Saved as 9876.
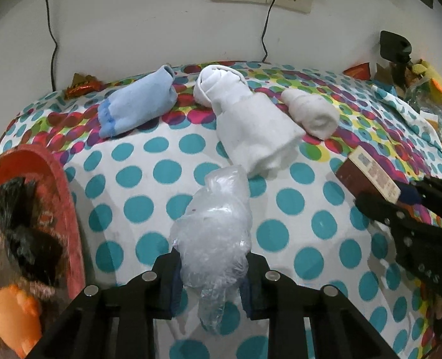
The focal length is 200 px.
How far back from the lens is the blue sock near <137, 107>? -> Close to 17.5 cm.
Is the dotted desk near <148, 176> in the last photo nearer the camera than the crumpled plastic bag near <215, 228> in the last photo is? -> no
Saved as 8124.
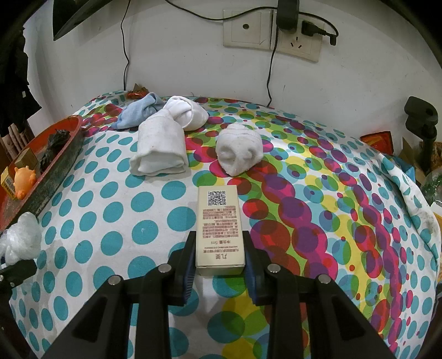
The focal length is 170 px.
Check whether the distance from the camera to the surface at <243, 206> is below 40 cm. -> yes
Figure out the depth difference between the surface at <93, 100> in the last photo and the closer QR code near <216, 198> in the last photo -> Something like 21.9 cm.
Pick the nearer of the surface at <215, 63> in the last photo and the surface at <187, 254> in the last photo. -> The surface at <187, 254> in the last photo is the nearer one.
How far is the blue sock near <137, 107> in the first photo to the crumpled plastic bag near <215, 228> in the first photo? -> That's roughly 15.0 cm.
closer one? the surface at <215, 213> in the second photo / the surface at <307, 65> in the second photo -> Closer: the surface at <215, 213> in the second photo
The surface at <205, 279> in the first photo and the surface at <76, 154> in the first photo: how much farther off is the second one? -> Close to 8.7 cm.
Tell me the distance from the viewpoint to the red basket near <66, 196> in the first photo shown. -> About 9.8 cm from the camera.
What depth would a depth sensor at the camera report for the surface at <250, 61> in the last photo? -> Roughly 23.6 cm from the viewpoint.
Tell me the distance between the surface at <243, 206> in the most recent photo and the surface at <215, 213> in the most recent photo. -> roughly 4.6 cm
